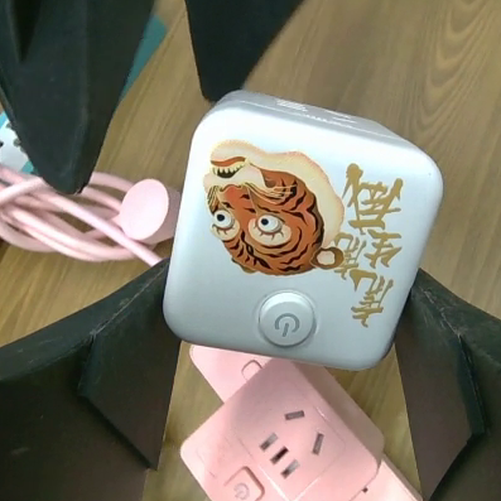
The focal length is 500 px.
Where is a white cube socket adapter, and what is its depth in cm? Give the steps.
Pixel: (309, 207)
Edges: (181, 209), (420, 257)
Size in pixels = √((420 − 181)² + (257 − 209)²) = 244 px
Actual size ≈ 5.4 cm
Distance from the camera = focal length × actual size / size in pixels = 500 × 5.4 / 244 = 11.1 cm
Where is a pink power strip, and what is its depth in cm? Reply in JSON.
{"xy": [289, 441], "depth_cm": 19.1}
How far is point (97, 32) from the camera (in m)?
0.091
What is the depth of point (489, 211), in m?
0.288
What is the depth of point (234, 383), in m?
0.258
